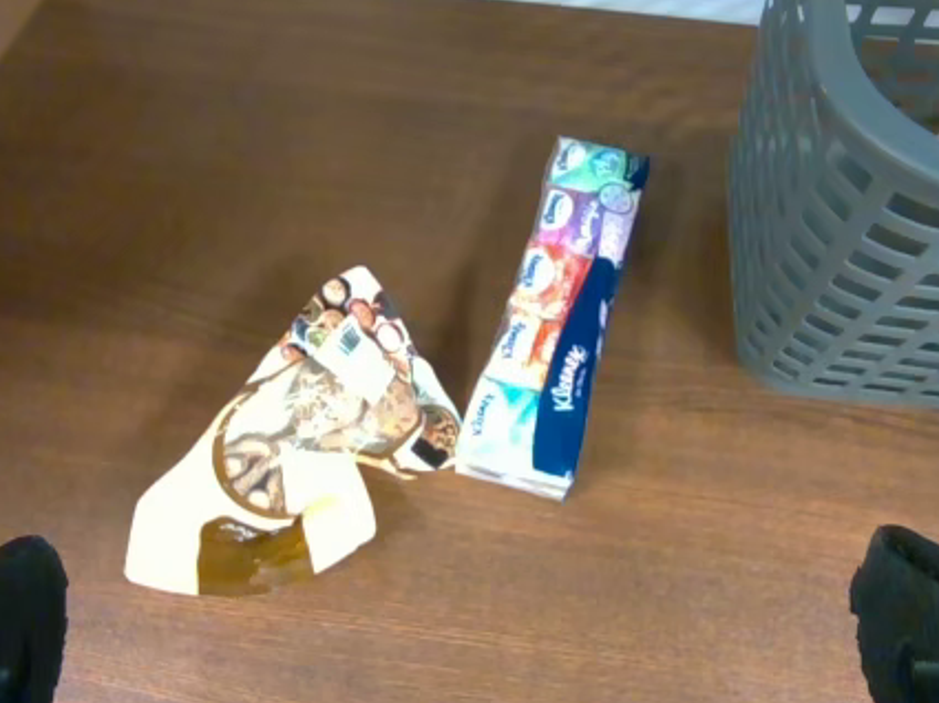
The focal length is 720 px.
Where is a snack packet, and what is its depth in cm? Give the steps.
Pixel: (252, 516)
Endpoints: (198, 593), (411, 345)
Span in pixels = sqrt((411 - 198)**2 + (593 - 345)**2) = 327 px
True span ~ 19.1 cm
Depth = focal length * true span / span in pixels = 720 * 19.1 / 327 = 42.1 cm
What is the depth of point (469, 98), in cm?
64.7
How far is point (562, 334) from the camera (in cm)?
46.5
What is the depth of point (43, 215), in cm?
58.5
